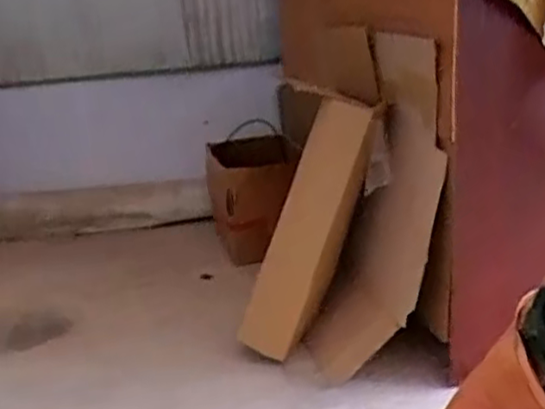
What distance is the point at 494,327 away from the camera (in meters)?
1.455

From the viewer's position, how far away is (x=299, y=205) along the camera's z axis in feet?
4.921

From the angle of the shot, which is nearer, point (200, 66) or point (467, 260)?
point (467, 260)

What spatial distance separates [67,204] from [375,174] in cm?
134.6

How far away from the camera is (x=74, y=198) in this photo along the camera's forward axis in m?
2.383

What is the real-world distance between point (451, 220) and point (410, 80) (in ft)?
0.933

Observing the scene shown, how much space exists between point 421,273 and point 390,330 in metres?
0.141

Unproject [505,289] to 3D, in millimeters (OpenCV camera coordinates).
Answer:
(500, 182, 1467)

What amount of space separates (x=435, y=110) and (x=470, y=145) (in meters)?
0.095

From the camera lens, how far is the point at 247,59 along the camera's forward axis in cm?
230.3

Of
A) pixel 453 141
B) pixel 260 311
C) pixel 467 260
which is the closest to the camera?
pixel 453 141

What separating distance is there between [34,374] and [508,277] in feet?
3.615

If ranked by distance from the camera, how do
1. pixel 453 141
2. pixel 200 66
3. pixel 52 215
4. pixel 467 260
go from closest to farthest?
1. pixel 453 141
2. pixel 467 260
3. pixel 200 66
4. pixel 52 215

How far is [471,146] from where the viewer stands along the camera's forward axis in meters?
1.294

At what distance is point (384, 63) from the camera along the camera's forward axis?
51.72 inches

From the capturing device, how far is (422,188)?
4.291ft

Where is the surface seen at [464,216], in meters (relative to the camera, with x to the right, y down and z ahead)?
(0.380, 0.023, 1.354)

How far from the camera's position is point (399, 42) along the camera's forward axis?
1302 millimetres

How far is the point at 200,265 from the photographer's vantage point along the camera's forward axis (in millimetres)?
2053

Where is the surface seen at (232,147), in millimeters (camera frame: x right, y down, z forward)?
(-144, -206, 2452)

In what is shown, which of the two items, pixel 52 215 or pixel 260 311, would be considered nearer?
pixel 260 311

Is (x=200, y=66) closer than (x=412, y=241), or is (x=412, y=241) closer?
(x=412, y=241)

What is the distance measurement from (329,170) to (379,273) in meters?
0.265
